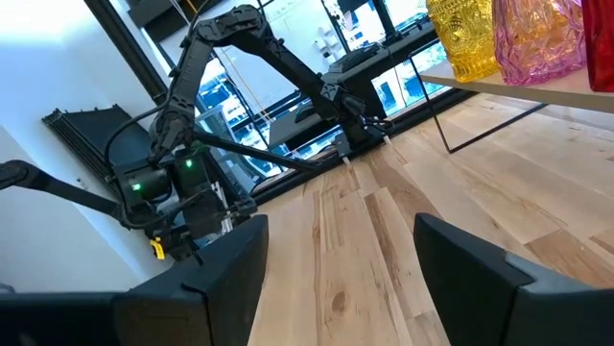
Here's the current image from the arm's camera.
Q1. Would the amber-yellow vase @ column 461, row 17 have to shift left in the image to move horizontally toward the red vase @ column 598, row 66?
Options: yes | no
A1. no

Q2. Rotate the picture so its right edge becomes the top. Is the amber-yellow vase @ column 461, row 17 now below or above the red vase @ column 598, row 66?
Options: above | below
A2. below

Q3. In a depth map where nearer surfaces are rendered brighter, which of the red vase @ column 598, row 66 or the amber-yellow vase @ column 461, row 17 would appear brighter?
Options: the red vase | the amber-yellow vase
A3. the red vase

